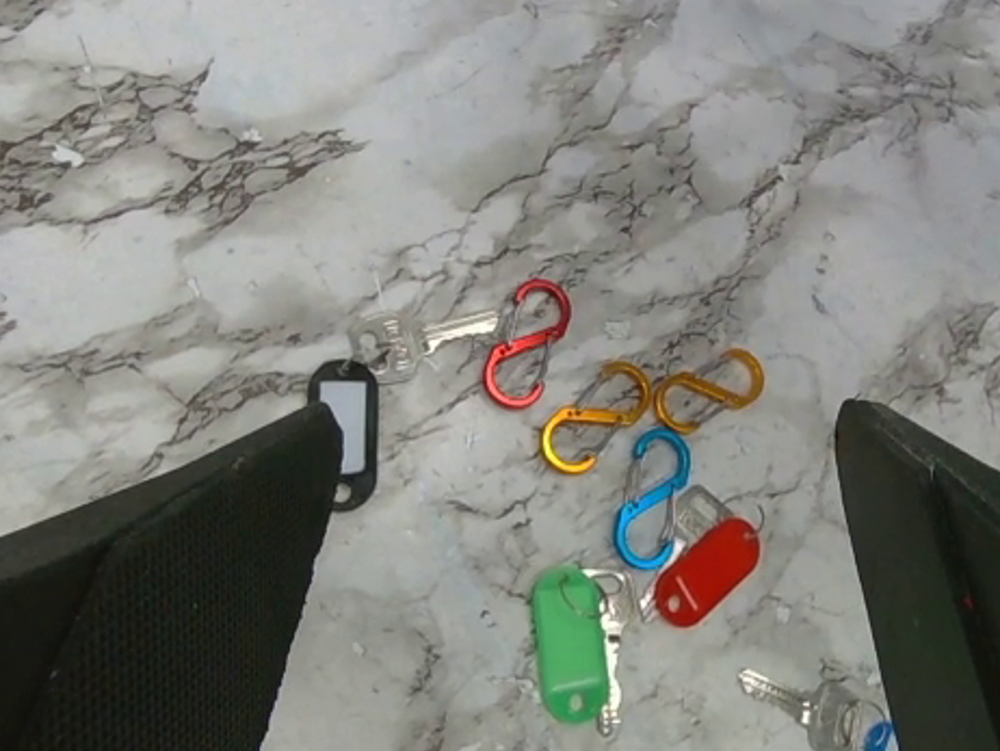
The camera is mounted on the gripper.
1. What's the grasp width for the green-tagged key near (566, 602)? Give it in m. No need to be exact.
Looks like 0.02 metres.
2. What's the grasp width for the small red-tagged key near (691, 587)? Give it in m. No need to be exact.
Looks like 0.02 metres.
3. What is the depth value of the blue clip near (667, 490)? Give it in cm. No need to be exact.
31 centimetres from the camera.
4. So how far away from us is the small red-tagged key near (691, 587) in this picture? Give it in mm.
I'd say 300 millimetres.
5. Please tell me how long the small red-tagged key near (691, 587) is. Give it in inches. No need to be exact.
Roughly 2 inches.
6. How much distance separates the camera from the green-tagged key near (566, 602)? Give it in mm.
Around 279 millimetres.
